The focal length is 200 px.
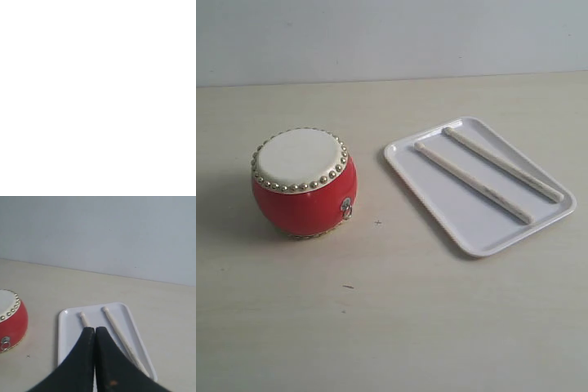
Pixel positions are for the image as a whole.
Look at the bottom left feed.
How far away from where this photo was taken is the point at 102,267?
2.316 ft

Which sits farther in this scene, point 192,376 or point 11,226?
point 11,226

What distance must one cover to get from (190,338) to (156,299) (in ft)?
0.50

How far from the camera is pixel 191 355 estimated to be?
1.489ft

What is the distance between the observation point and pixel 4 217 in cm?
69.3

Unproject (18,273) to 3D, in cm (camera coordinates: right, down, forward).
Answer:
(-29.4, -7.4, 73.5)

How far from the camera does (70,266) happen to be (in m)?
0.75

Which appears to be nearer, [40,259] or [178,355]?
[178,355]

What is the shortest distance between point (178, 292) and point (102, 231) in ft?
0.98

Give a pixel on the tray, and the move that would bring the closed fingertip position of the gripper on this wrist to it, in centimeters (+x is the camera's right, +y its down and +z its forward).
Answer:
[67,336], offset (-7.4, 7.7, 37.9)

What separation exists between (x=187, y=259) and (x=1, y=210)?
625 millimetres

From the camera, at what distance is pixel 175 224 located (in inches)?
21.37

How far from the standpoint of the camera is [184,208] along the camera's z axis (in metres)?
0.51

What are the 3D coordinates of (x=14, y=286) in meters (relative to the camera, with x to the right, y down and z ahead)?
(-0.282, -0.024, 0.672)

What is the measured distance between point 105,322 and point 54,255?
349 mm

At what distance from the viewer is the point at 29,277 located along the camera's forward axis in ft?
2.35

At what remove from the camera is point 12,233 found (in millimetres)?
730

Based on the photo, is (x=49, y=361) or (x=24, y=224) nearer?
(x=49, y=361)
